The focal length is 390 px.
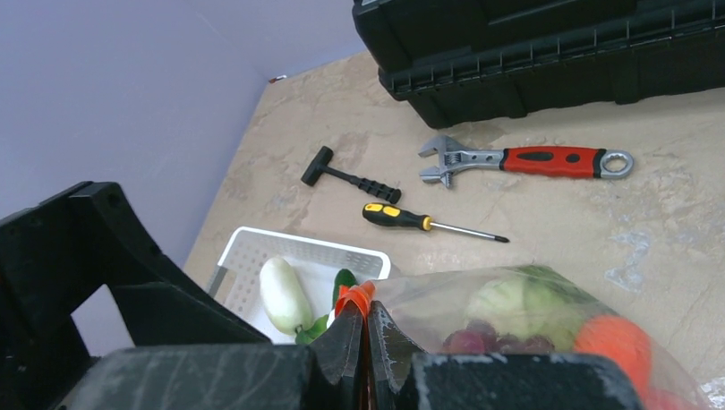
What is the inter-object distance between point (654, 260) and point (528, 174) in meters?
0.156

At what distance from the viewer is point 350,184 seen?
0.618 meters

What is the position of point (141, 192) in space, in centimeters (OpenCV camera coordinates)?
(-42.7, -2.3, 75.7)

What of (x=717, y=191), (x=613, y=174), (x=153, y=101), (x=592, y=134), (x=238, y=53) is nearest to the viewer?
(x=717, y=191)

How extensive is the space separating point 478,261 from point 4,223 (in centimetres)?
39.3

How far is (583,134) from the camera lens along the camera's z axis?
1.421 feet

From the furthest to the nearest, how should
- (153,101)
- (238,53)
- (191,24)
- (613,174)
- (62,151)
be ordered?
(238,53) → (191,24) → (153,101) → (62,151) → (613,174)

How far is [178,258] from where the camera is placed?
80.6 cm

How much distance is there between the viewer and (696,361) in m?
0.289

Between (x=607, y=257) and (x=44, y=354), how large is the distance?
1.373ft

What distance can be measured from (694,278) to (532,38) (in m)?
0.258

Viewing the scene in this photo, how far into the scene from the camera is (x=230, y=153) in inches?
35.93

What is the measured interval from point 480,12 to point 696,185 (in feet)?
0.846

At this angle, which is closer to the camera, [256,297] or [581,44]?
[581,44]

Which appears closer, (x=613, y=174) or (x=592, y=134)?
(x=613, y=174)

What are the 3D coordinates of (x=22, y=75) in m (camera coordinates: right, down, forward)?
(-0.541, -0.206, 0.628)

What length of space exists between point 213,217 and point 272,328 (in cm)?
36.0

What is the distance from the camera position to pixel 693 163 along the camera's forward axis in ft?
1.166

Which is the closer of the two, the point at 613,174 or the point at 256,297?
the point at 613,174

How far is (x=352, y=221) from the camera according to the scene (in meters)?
0.577

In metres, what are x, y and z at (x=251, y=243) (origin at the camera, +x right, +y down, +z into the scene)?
(-0.170, 0.060, 0.594)

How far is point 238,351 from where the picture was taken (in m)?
0.033

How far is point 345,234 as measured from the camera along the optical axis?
573 millimetres
